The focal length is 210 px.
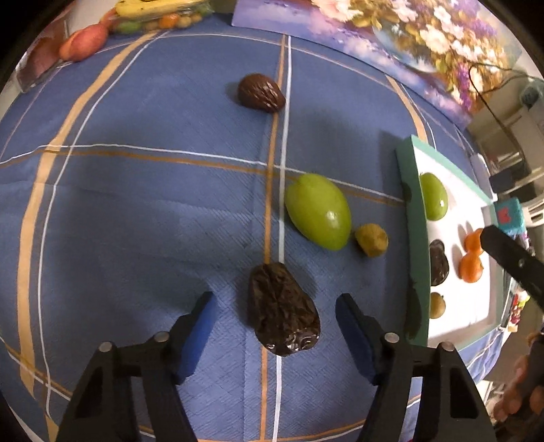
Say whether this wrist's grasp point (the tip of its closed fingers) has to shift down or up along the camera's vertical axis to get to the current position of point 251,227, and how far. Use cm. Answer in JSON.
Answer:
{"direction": "up", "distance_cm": 4.2}

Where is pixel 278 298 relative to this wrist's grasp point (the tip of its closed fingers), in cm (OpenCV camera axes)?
(0.2, -0.3, -2.3)

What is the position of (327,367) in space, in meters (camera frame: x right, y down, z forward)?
(0.038, 0.092, 0.126)

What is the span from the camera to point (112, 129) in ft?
0.394

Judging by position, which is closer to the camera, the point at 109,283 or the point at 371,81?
the point at 109,283

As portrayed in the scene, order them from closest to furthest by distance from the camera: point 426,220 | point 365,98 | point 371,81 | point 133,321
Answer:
point 133,321, point 426,220, point 365,98, point 371,81

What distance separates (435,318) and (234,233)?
0.623ft

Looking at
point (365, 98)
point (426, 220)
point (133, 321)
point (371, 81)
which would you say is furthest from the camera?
point (371, 81)

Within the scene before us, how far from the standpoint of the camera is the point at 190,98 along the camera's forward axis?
5.67 inches

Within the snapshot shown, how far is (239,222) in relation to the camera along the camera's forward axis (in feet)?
0.438

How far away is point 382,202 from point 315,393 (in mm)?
169

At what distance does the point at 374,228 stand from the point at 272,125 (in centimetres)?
11.7

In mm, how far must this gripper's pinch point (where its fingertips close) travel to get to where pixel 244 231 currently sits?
44

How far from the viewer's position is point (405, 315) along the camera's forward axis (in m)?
0.152

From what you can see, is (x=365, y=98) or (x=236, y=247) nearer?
(x=236, y=247)

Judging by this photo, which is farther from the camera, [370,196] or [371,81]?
[371,81]

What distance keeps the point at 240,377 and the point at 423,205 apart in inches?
7.68

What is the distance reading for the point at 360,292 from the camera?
14.5 centimetres

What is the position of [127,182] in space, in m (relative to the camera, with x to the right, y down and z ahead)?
(-0.106, -0.040, 0.118)

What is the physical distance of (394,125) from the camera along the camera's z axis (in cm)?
20.4

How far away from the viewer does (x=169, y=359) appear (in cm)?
6.1

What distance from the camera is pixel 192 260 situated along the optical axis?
121mm

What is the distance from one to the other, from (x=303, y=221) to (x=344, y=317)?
0.059 m

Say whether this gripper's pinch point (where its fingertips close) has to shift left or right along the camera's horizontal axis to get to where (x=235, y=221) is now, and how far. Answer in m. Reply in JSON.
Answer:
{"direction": "left", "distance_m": 0.026}

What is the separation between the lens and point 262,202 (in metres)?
0.141

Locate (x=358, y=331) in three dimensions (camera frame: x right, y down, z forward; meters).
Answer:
(0.037, 0.040, 0.080)

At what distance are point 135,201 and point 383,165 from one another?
0.220 metres
